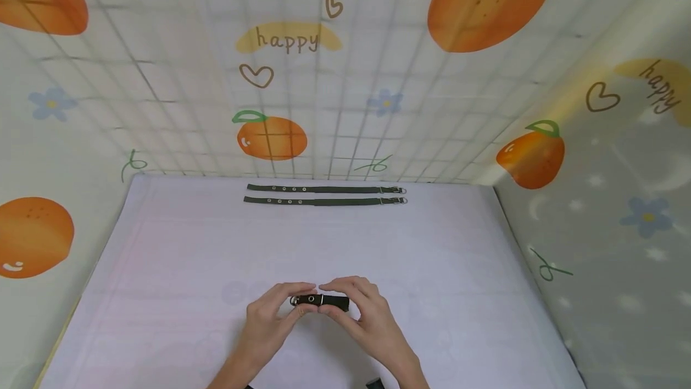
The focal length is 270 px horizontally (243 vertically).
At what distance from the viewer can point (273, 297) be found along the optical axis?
1.265 feet

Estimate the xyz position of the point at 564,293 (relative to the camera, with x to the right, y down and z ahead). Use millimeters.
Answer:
(440, 221, 584)

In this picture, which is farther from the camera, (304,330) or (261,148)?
(261,148)

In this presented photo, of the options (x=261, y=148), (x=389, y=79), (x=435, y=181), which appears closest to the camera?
(x=389, y=79)

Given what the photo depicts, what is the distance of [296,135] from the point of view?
0.606 metres

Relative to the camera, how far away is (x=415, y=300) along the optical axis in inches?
23.72

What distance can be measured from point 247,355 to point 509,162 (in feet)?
2.468

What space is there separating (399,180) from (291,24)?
0.520 metres

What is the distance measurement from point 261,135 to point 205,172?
24.9 centimetres

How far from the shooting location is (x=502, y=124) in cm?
60.0

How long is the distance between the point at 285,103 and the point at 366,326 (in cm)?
44.9

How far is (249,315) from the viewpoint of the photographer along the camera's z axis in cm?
38.0

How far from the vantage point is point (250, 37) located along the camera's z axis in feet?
1.306

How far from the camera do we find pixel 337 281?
44.0cm

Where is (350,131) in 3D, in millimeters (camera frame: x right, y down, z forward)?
(11, -152, 596)

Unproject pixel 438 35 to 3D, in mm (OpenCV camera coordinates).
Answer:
(135, -259, 414)

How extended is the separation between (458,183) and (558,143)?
0.264 meters

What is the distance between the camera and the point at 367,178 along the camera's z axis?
785 millimetres

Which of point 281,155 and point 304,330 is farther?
point 281,155

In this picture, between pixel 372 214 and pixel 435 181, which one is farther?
pixel 435 181

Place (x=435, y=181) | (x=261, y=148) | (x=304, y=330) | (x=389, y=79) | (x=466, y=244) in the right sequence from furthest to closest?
(x=435, y=181), (x=466, y=244), (x=261, y=148), (x=304, y=330), (x=389, y=79)

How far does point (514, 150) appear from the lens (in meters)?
0.718

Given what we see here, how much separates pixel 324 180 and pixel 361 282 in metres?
0.399
